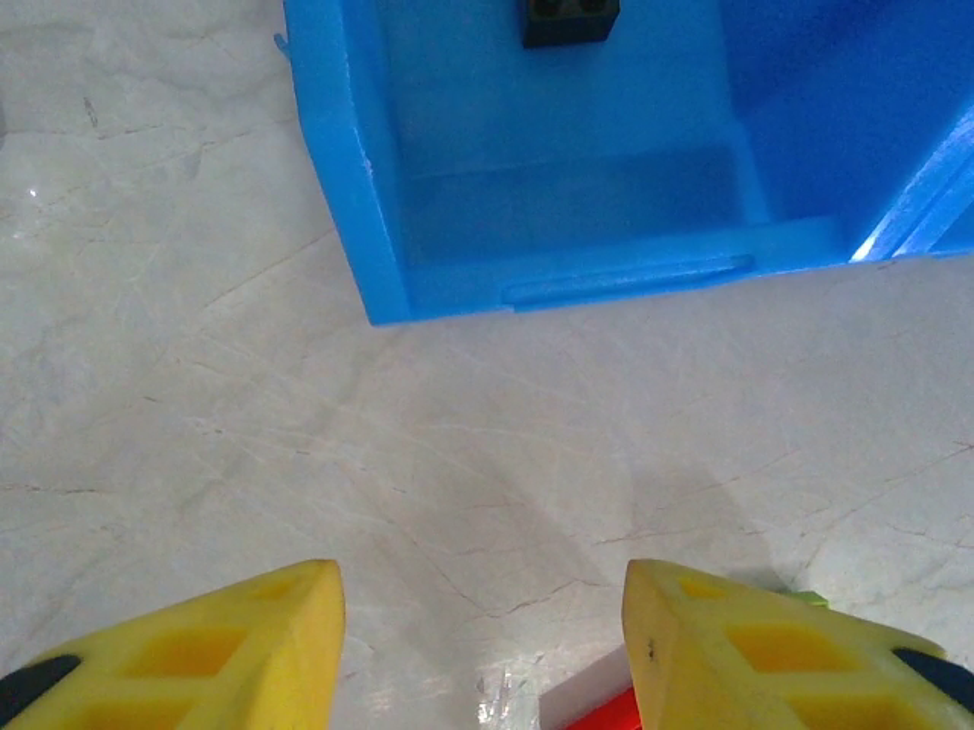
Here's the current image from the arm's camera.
**The blue tray at (732, 140) would end up on which side, right or left, if the picture were turned through 180°?**
left

**In a 1x2 grid whose cells are indexed by increasing x, which cell contains the blue tray at (732, 140), column 1 or column 0?**
column 1

